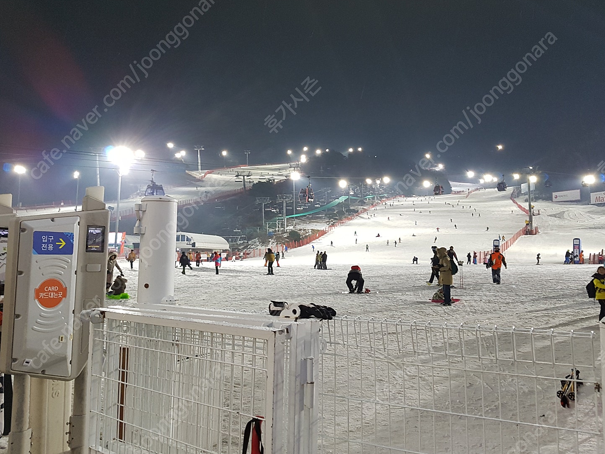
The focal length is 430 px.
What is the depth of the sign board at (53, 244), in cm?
280.1
